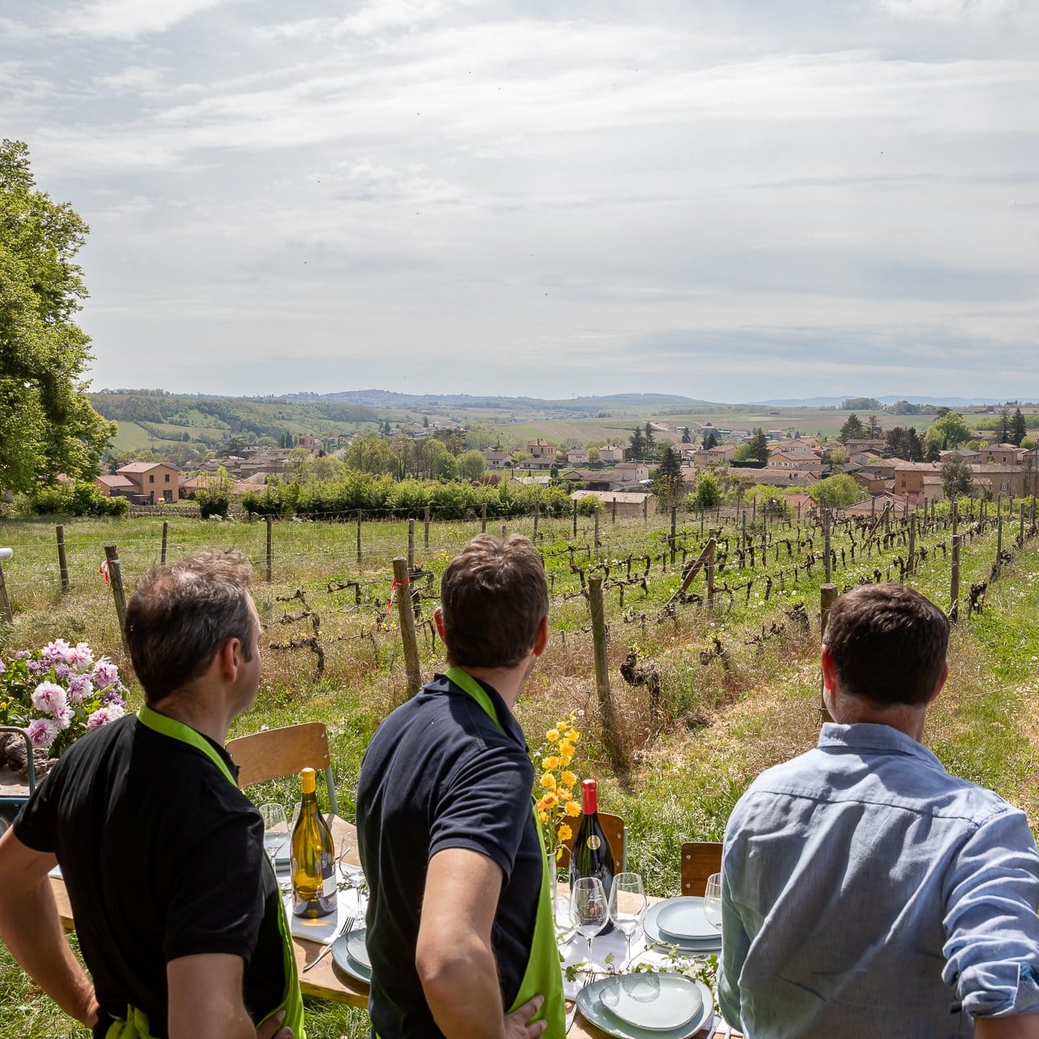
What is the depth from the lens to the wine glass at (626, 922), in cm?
263.3
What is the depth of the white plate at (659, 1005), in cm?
222.5
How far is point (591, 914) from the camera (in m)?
2.420
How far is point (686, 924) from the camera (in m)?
2.523
